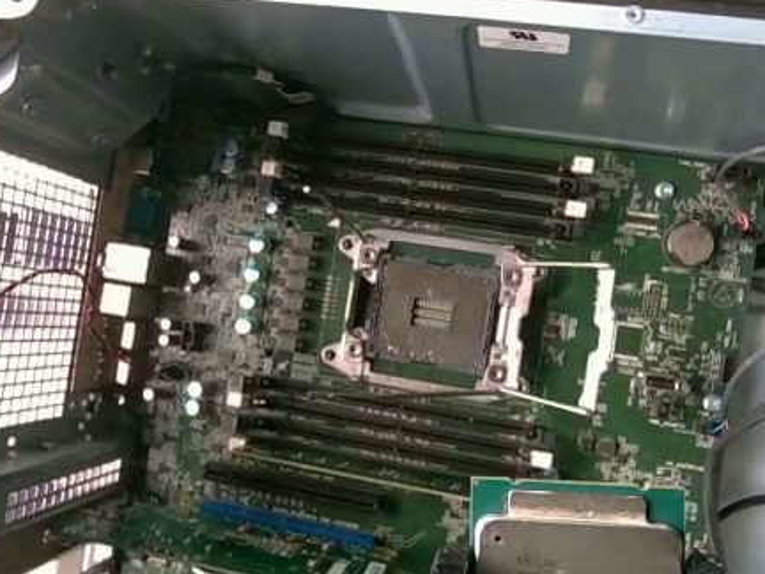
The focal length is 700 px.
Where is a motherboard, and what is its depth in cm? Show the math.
Location: (404, 314)
Endpoints: (128, 398), (702, 460)
Size in the image = sqrt((702 - 128)**2 + (460 - 398)**2) = 577 px
Actual size ~ 27.8 cm
Distance = focal length * actual size / size in the image = 700 * 27.8 / 577 = 33.7 cm
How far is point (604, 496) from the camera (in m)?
0.148
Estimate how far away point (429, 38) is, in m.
0.238
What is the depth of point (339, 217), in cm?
34.1
